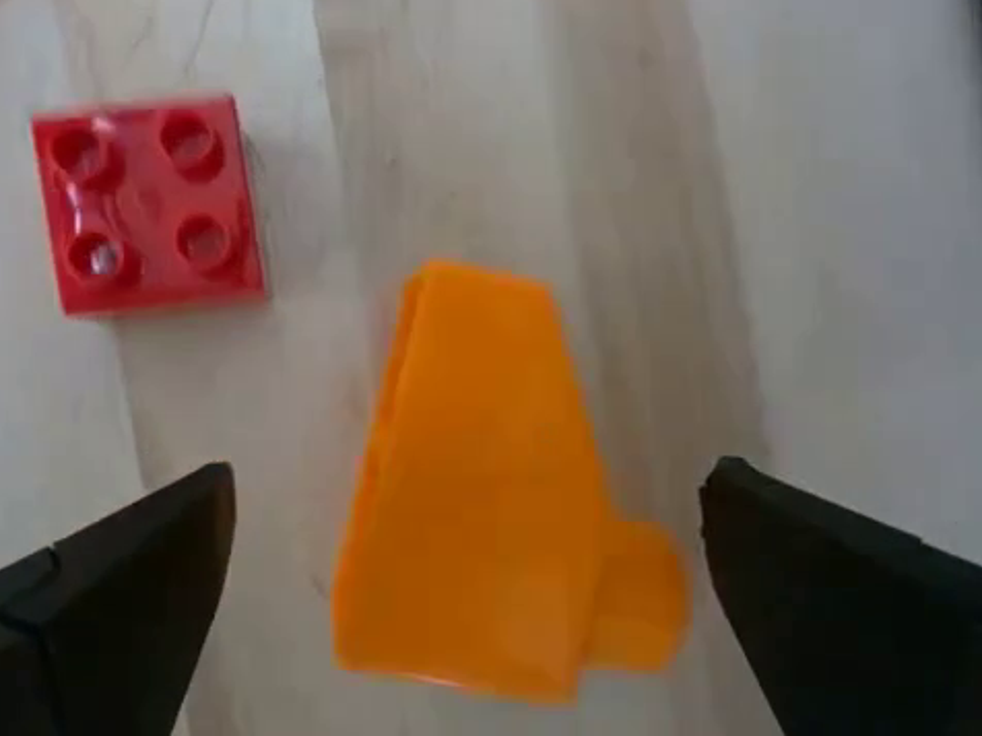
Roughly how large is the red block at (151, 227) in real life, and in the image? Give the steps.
Real size ≈ 3.2 cm
Edges: (134, 104), (163, 308)
Size in the image = √((163 - 134)² + (308 - 104)²) = 206 px
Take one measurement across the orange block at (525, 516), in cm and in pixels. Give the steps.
Real size ≈ 5.6 cm
Edges: (492, 693), (561, 324)
Size in the image = √((561 - 492)² + (693 - 324)²) = 375 px
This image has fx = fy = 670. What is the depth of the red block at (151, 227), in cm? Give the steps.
Depth = focal length · real size / size in the image = 670 · 3.2 / 206 = 10.4 cm
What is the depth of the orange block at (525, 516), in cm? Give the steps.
Depth = focal length · real size / size in the image = 670 · 5.6 / 375 = 10.0 cm
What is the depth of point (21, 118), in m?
0.119
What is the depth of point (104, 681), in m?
0.069
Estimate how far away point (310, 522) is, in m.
0.126
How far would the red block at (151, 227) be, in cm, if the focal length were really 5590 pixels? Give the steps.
Depth = focal length · real size / size in the image = 5590 · 3.2 / 206 = 86.8 cm
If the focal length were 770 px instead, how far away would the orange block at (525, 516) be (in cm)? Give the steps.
Depth = focal length · real size / size in the image = 770 · 5.6 / 375 = 11.5 cm
